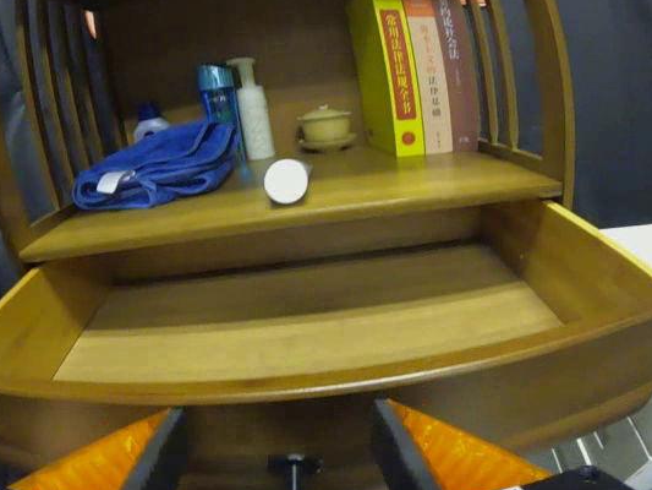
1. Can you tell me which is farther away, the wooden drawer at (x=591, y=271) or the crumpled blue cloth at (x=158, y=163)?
The crumpled blue cloth.
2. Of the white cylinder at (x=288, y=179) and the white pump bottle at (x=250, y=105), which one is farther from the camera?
The white pump bottle.
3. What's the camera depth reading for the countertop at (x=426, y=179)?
Roughly 397 mm.
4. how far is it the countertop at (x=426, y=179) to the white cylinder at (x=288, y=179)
Roughly 147 mm.
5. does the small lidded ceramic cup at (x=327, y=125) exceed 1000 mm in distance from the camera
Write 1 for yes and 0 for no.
0
